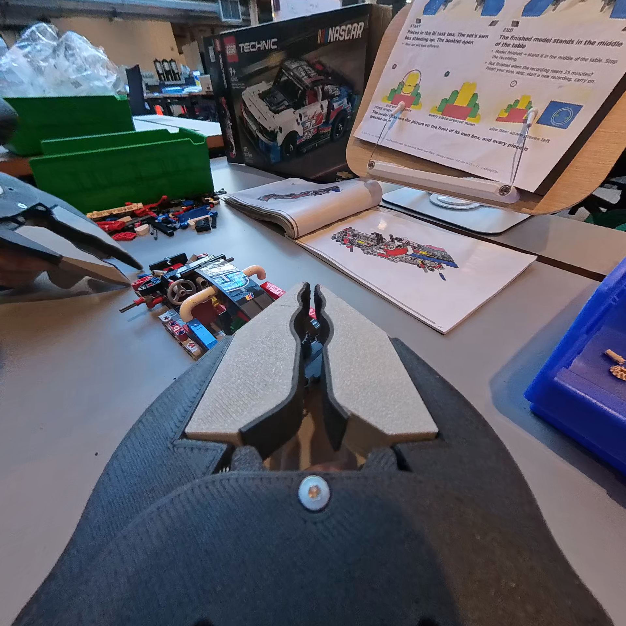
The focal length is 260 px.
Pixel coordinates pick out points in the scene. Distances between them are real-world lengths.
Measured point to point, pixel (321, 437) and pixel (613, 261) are 42 cm apart.
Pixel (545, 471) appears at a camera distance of 16 cm.
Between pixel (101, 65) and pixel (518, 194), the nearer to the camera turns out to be pixel (518, 194).
